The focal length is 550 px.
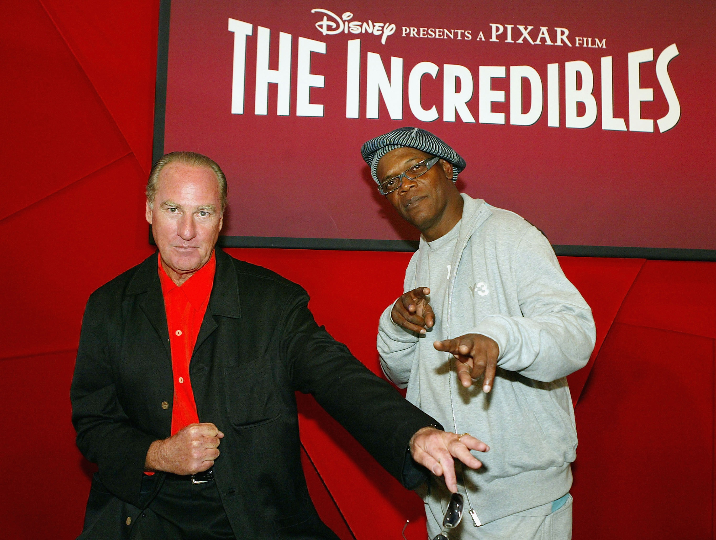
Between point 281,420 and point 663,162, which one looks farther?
point 663,162

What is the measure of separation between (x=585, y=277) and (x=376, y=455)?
143 centimetres

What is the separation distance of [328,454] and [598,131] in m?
1.78

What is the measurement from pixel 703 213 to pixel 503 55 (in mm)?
1085

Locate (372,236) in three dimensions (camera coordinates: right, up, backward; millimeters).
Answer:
(59, 139, -2293)

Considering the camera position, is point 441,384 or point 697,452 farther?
point 697,452

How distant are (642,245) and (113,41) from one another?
2369 mm

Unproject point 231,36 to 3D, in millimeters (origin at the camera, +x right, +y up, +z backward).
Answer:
(-533, 980, -2320)

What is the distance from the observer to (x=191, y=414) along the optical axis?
4.92 feet

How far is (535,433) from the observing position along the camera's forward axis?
4.70 ft

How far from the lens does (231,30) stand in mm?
2320

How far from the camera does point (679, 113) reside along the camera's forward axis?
2.39 metres

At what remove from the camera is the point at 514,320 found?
1.20 m

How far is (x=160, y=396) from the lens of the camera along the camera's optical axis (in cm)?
149

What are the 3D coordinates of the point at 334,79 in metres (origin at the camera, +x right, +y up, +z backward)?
(-0.10, 0.81, -2.34)

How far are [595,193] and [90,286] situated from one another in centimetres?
212

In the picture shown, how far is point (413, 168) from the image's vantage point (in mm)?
1677

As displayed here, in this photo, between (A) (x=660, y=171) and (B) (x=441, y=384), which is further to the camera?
(A) (x=660, y=171)

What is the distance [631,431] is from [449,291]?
1237 mm

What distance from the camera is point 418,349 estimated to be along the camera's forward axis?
169 cm

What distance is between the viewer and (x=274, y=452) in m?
1.47
